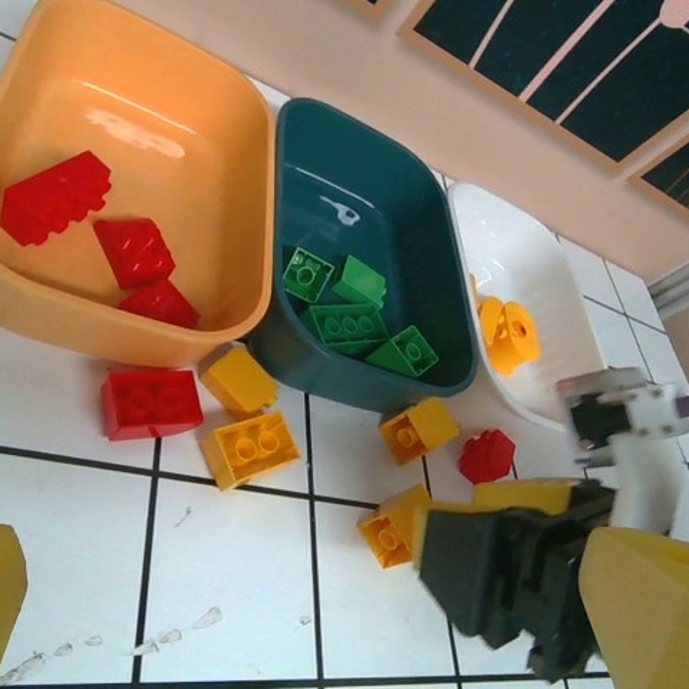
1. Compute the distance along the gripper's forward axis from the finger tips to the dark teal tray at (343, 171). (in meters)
0.447
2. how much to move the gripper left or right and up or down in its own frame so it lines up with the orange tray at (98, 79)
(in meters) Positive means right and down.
-0.144, -0.065
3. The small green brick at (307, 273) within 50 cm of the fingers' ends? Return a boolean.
true
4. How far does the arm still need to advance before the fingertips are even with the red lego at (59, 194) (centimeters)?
25.5
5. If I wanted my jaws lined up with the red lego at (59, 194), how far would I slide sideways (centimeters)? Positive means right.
-13.6
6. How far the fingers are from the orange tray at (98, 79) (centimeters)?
41.0
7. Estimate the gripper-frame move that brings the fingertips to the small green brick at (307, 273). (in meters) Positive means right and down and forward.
0.006, 0.064, 0.329
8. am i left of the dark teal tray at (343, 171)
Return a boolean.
true
